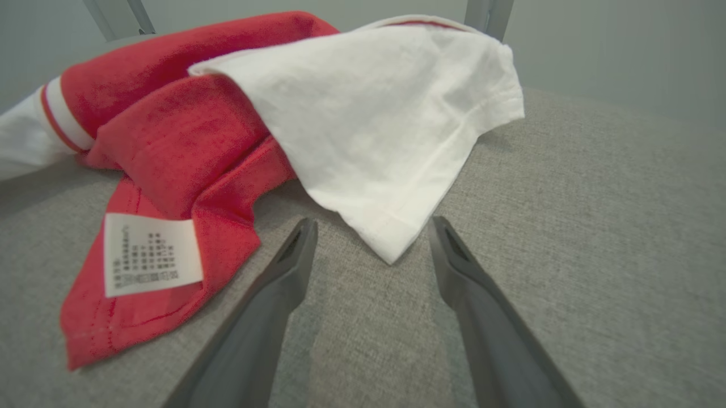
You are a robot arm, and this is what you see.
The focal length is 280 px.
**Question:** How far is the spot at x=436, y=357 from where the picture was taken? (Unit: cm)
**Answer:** Somewhere near 9.5 cm.

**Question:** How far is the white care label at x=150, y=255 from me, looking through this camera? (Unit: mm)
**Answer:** 94 mm or so.

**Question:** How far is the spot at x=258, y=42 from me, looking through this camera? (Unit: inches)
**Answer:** Estimated at 5.6 in.

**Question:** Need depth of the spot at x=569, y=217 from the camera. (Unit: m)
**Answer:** Around 0.133 m.

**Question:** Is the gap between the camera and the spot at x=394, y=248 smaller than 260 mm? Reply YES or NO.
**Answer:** YES

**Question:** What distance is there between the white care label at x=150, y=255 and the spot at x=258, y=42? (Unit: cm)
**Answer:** Roughly 11.4 cm in a straight line.

